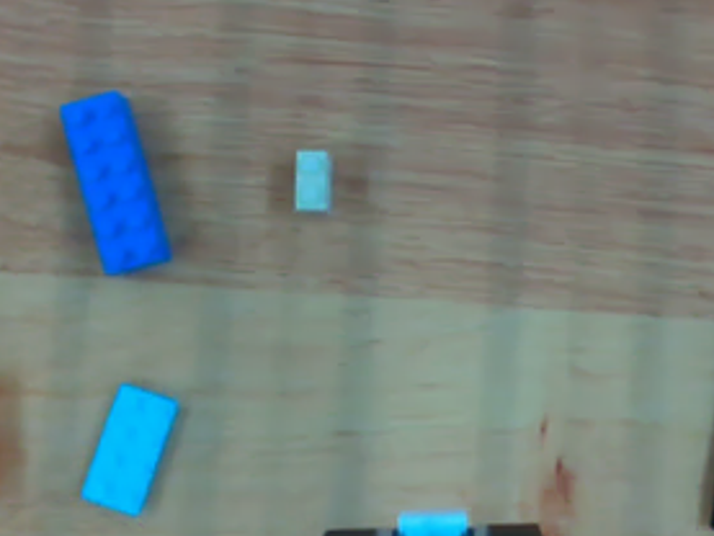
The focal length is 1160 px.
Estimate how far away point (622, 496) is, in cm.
31.4
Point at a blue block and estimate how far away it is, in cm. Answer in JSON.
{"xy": [101, 130], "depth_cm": 31.7}
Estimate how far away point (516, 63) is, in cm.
32.3
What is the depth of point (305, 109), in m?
0.325
